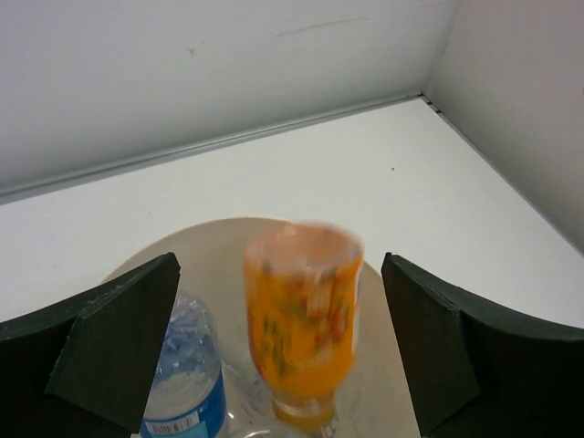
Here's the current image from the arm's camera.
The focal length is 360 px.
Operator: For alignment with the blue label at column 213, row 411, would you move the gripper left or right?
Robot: left
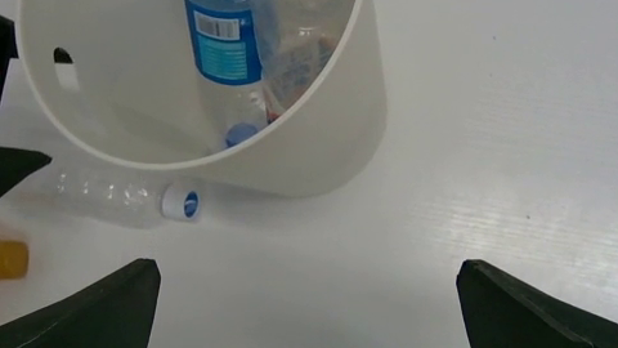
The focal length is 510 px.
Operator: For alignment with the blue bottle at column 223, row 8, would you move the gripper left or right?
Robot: left
